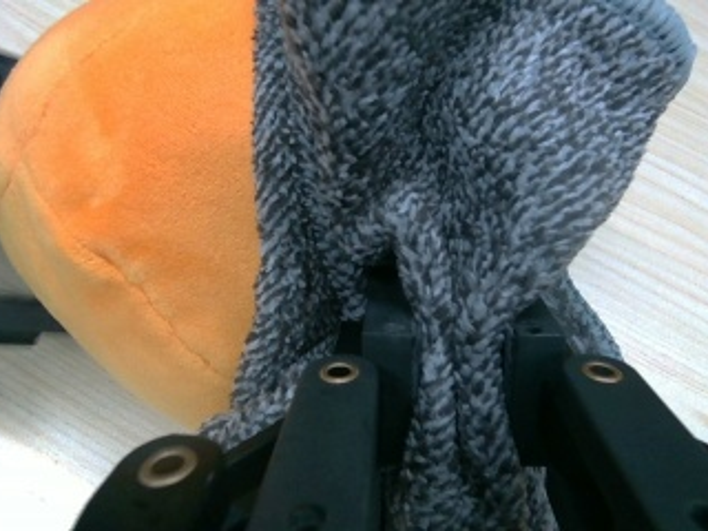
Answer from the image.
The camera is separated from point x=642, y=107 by 74 mm.
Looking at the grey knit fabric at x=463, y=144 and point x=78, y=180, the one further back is point x=78, y=180.
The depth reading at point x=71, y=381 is 176 mm.
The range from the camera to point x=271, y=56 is 78 mm.
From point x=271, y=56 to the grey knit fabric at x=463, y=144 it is 34 mm.
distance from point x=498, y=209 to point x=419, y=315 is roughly 21 mm
